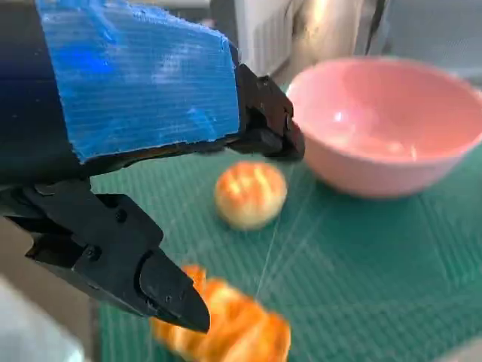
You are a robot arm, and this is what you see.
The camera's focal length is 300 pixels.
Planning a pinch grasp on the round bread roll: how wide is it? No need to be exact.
75 mm
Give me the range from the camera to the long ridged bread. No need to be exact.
204 mm
